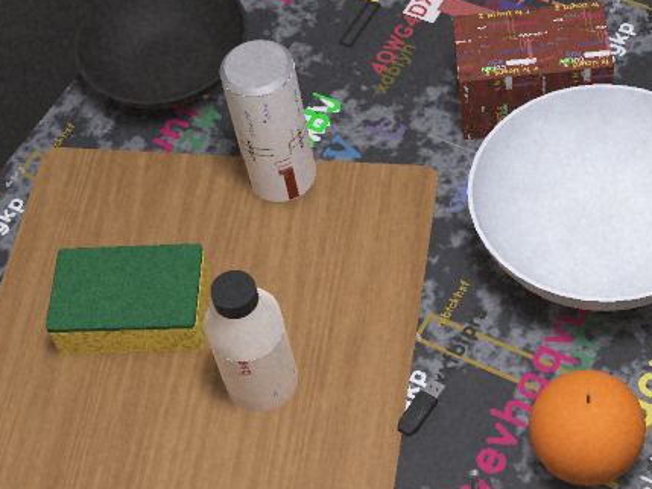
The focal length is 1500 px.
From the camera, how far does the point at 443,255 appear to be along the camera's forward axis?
111.7cm

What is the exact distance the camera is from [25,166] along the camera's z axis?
121.6cm

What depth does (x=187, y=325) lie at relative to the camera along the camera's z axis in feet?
3.49

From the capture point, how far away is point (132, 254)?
1.10m

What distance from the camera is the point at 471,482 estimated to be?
1.00 m

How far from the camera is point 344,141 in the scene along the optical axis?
1.19 metres

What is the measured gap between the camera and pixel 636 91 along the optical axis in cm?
110.0

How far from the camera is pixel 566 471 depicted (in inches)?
37.85
